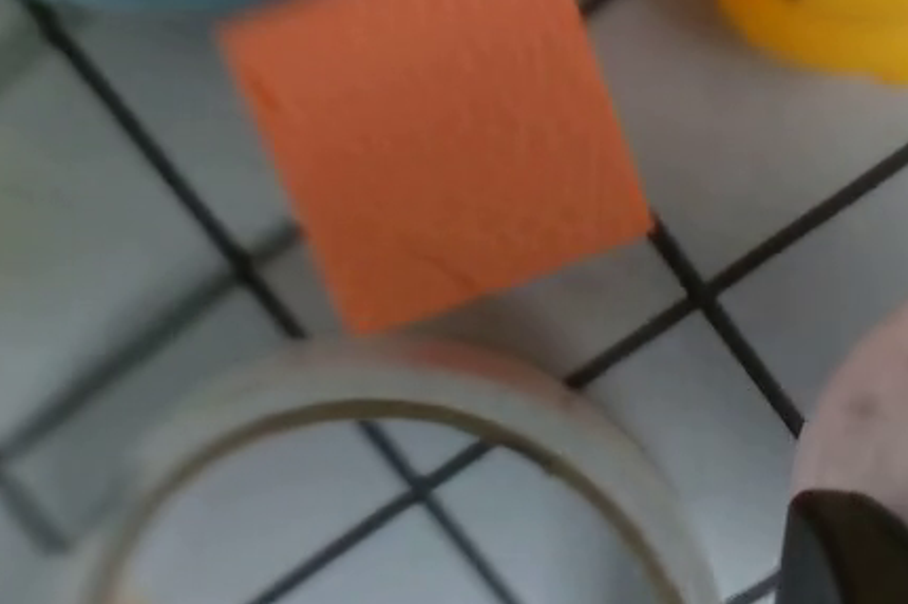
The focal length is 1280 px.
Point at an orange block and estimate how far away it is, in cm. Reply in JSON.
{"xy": [442, 117], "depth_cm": 14.3}
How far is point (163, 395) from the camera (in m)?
0.185
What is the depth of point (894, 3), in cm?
14.6
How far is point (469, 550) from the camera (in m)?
0.189
